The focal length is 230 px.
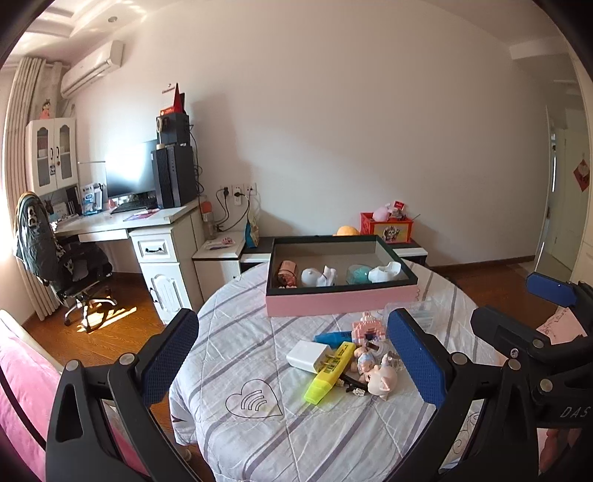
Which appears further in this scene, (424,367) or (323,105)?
(323,105)

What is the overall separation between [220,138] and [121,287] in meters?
1.606

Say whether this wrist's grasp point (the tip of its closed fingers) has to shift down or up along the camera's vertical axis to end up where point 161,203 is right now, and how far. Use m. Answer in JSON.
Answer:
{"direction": "up", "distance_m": 0.280}

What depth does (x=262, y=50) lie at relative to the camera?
115.8 centimetres

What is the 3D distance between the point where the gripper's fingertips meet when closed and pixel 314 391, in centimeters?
17.2

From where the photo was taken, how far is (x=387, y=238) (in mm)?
1422

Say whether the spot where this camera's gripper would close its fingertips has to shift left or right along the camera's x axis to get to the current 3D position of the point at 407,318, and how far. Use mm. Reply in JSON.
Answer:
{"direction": "right", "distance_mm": 55}

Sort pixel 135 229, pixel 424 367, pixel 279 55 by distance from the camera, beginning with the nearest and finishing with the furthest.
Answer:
pixel 424 367
pixel 135 229
pixel 279 55

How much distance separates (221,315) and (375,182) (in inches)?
57.09

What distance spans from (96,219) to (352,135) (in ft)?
6.404

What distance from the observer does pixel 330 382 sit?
236 millimetres

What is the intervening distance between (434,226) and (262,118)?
5.120 ft

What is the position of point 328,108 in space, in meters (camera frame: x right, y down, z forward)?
(0.249, -0.907, 1.329)

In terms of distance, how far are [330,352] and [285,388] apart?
77 millimetres

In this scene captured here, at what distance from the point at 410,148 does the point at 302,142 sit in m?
0.803

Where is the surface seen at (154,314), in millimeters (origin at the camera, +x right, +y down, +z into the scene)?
(-997, 513, 1398)

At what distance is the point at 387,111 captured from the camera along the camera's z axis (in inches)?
51.90

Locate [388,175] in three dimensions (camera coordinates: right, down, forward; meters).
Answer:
(0.699, -0.493, 1.483)

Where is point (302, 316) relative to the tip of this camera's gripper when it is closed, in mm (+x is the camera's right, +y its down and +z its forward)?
(21, 93, 259)

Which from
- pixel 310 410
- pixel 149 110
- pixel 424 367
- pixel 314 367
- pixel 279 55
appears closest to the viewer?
pixel 424 367

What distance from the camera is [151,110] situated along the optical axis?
128.2 centimetres

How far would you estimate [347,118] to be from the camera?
1.349m

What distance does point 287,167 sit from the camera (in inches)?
57.95

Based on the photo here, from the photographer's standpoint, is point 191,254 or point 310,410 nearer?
point 310,410

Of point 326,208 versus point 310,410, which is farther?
point 326,208

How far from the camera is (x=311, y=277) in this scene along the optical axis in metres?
0.433

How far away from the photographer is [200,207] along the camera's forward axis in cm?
142.7
